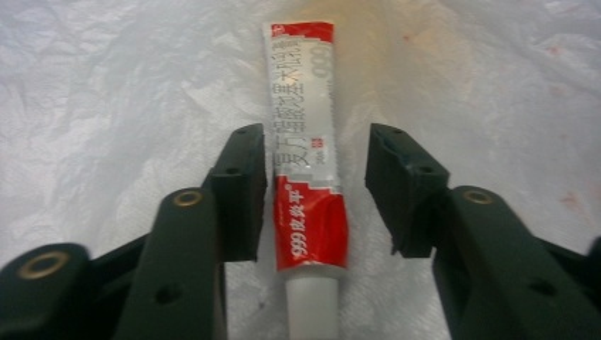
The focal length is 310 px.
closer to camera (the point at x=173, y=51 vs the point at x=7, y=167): the point at x=7, y=167
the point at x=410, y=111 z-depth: 5.2 in
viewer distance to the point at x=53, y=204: 4.1 in
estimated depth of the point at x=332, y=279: 3.4 in
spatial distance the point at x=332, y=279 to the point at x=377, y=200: 1.1 in
